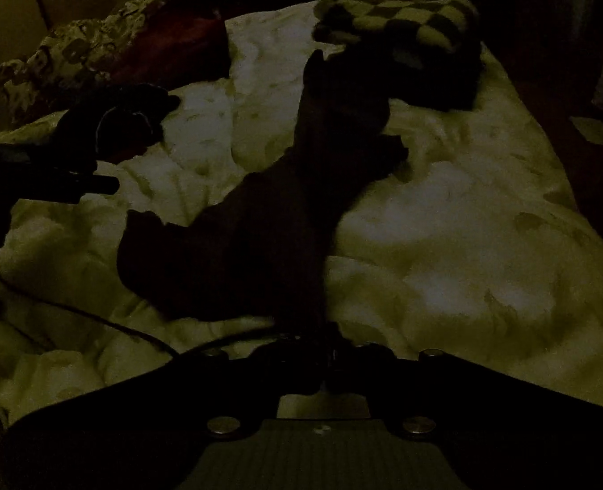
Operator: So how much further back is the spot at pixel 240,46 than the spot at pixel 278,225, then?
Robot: 497 mm farther.
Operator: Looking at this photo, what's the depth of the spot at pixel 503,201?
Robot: About 261 mm from the camera.
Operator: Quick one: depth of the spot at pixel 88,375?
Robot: About 219 mm from the camera.
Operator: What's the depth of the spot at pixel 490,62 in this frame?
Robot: Approximately 476 mm.
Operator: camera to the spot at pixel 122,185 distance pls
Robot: Depth: 415 mm.
